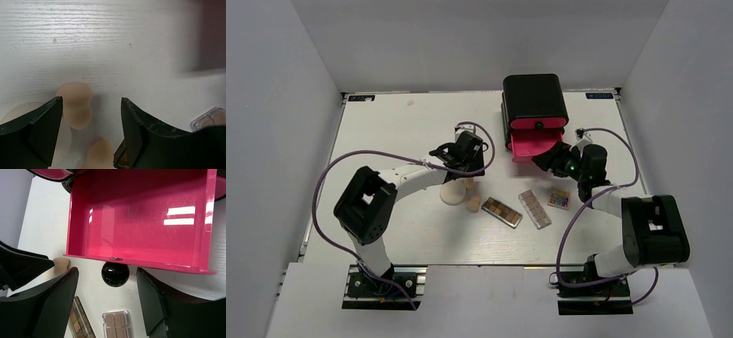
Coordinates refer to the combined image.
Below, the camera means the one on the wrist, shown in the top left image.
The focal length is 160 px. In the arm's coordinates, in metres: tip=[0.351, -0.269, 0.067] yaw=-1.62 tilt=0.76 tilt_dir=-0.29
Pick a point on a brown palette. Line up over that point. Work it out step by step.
Brown palette: at (120, 159)
Where the gripper would land: (87, 95)
Gap right in the picture ≈ 0.049 m
Gap up in the picture ≈ -0.100 m
Picture right, in the arm's axes = (cos(yaw), sin(yaw)) = (cos(-1.62), sin(-1.62)) = (-0.049, -0.999)
Picture up, in the arm's axes = (-sin(yaw), cos(yaw)) = (0.999, -0.049)
Move = gap right × picture right + gap up × picture up = 0.049 × (-0.049, -0.999) + (-0.100) × (0.999, -0.049) = (-0.102, -0.044) m
New position = tip + move = (0.351, -0.269) + (-0.102, -0.044) = (0.249, -0.313) m
Distance to move = √((-0.102)² + (-0.044)²) = 0.111 m
Lined up before moving (within 0.02 m)? 0.111 ≥ 0.02, so no
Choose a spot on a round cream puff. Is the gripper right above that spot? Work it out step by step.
Round cream puff: at (19, 110)
Where the gripper would land: (87, 95)
Gap right in the picture ≈ -0.072 m
Gap up in the picture ≈ -0.019 m
Picture right, in the arm's axes = (cos(yaw), sin(yaw)) = (cos(-1.62), sin(-1.62)) = (-0.049, -0.999)
Picture up, in the arm's axes = (-sin(yaw), cos(yaw)) = (0.999, -0.049)
Move = gap right × picture right + gap up × picture up = -0.072 × (-0.049, -0.999) + (-0.019) × (0.999, -0.049) = (-0.015, 0.073) m
New position = tip + move = (0.351, -0.269) + (-0.015, 0.073) = (0.336, -0.196) m
Distance to move = √((-0.015)² + 0.073²) = 0.075 m
Lined up (within 0.02 m)? 0.075 ≥ 0.02, so no
